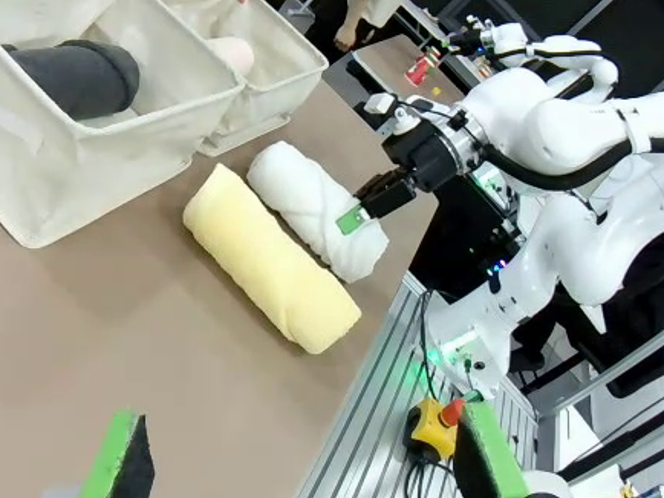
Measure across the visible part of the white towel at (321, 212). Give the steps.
Physical size: about 20.7 cm
Opposite edges: (261, 152), (374, 265)
Size in pixels = sqrt((374 - 261)^2 + (265 - 152)^2) = 160 px
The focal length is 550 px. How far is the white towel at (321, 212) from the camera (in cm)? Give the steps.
Depth = focal length * physical size / size in pixels = 550 * 20.7 / 160 = 71.2 cm
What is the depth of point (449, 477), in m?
0.878
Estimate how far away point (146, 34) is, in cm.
61.2
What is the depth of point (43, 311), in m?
0.421
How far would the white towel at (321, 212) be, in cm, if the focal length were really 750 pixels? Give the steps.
Depth = focal length * physical size / size in pixels = 750 * 20.7 / 160 = 97.0 cm
